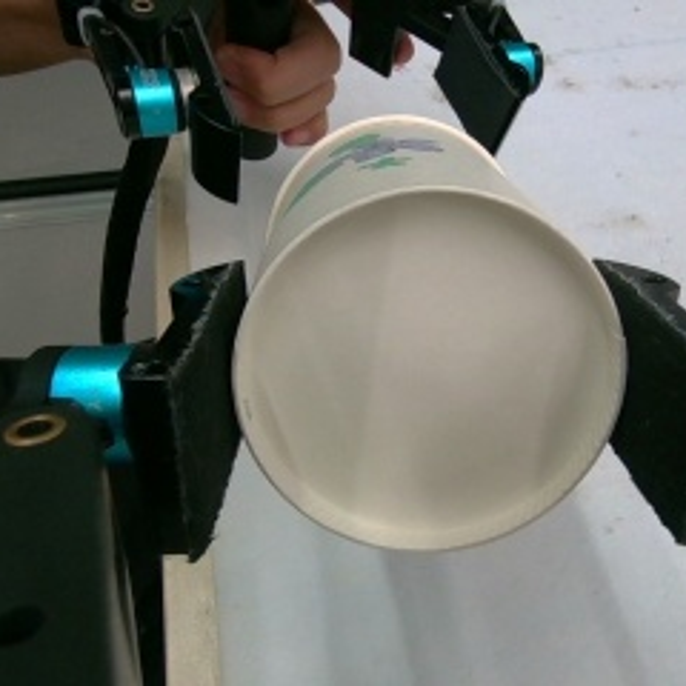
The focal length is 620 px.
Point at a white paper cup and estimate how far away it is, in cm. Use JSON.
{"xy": [430, 350], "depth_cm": 8.5}
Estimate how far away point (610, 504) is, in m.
0.199
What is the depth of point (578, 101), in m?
0.379
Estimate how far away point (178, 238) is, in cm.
29.6
